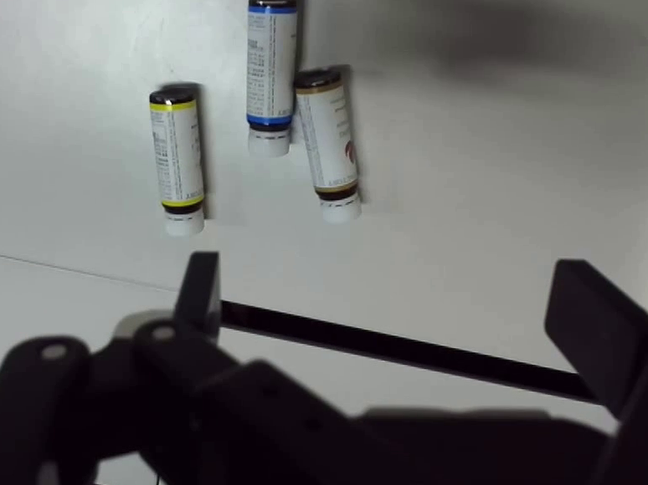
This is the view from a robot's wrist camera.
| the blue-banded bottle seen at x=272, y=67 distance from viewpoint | 11.7in |
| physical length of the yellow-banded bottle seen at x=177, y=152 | 3.2in |
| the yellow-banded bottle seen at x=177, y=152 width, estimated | 0.9in |
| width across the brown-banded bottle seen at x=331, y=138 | 1.0in |
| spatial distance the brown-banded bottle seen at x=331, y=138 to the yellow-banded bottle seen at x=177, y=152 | 3.1in |
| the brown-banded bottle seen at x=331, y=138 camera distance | 12.1in |
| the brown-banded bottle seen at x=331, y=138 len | 3.2in |
